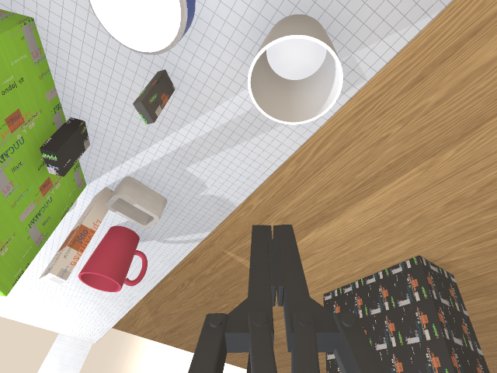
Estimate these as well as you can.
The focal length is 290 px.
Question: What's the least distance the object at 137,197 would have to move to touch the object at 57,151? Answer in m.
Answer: 0.068

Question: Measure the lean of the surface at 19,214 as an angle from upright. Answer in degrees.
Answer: 0

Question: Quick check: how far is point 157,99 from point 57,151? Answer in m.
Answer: 0.145

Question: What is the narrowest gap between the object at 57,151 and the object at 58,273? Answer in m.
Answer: 0.087

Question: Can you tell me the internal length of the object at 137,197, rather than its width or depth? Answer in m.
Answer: 0.061

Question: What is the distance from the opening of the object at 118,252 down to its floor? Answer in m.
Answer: 0.096

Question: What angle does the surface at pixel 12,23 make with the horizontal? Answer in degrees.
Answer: 90

